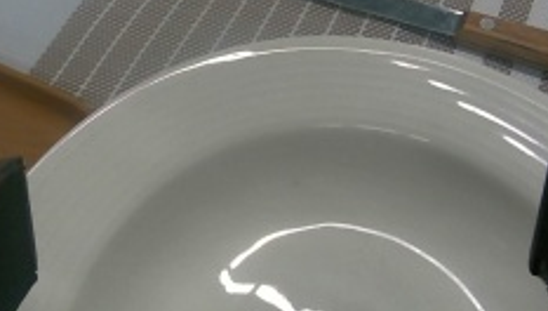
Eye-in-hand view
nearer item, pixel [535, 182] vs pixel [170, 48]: pixel [535, 182]
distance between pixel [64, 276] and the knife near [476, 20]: 174 millimetres
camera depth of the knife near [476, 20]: 204 millimetres
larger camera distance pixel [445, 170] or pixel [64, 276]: pixel [445, 170]
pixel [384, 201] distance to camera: 164 millimetres
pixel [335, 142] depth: 161 millimetres
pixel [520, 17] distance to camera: 220 millimetres
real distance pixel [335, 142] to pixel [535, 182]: 57 millimetres
